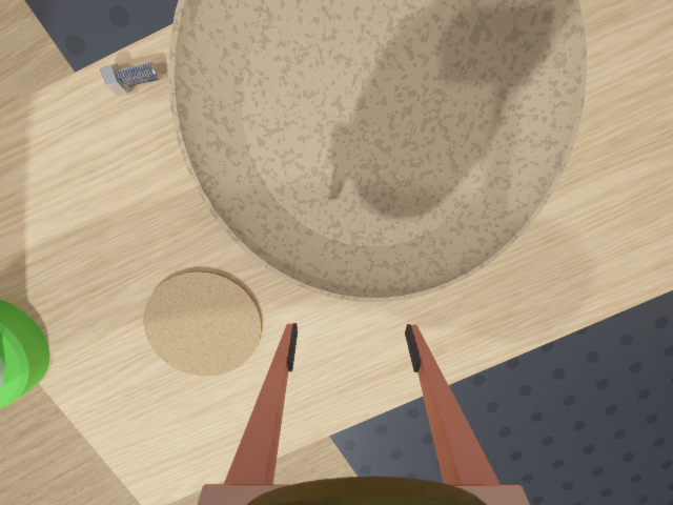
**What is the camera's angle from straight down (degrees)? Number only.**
14

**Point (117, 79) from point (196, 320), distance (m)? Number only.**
0.170

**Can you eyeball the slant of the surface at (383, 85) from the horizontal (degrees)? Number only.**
0

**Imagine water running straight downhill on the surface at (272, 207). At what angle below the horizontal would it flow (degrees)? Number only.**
26

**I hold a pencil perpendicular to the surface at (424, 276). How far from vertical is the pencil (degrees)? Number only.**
37

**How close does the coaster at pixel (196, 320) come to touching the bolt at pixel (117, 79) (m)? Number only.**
0.124

